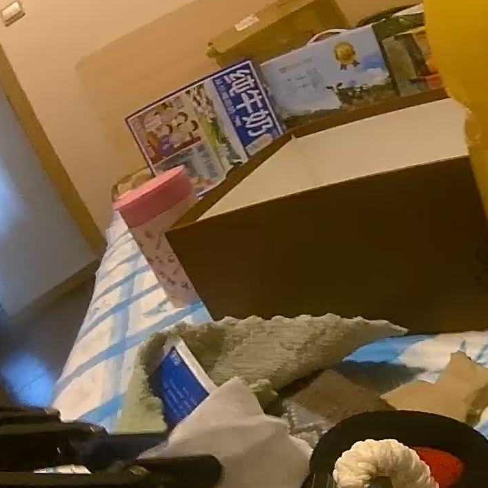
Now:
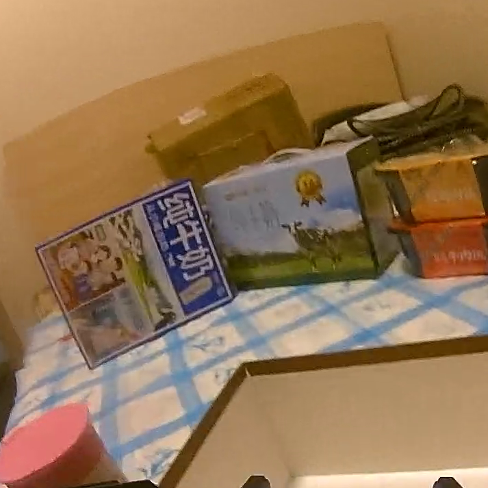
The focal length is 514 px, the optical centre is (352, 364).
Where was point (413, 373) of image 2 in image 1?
[399, 119]
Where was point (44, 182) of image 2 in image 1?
[117, 90]
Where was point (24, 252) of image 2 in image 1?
[103, 151]
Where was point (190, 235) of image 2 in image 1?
[252, 101]
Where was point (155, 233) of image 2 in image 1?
[224, 101]
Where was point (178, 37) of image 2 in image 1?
out of view
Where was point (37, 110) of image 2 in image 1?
[105, 32]
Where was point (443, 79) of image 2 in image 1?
out of view
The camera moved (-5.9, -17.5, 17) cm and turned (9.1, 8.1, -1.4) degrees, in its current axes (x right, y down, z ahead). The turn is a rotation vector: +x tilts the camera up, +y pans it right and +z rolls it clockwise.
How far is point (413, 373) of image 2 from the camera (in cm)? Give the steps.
Same point in image 1: (399, 119)
Lens distortion: too large to triangulate
Depth ≈ 34.5 cm
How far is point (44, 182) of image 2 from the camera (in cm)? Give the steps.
Same point in image 1: (117, 90)
Lens distortion: too large to triangulate
Depth ≈ 126.1 cm
